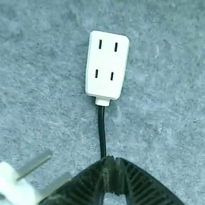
1. The length of the outlet socket located at (108, 65) is what in mm? Digits only.
58
2. The outlet socket located at (108, 65) — how wide is it in reality in mm? Digits only.
31
3. what is distance of the outlet socket located at (108, 65) to the camera
(Unit: mm) Digits only.
177
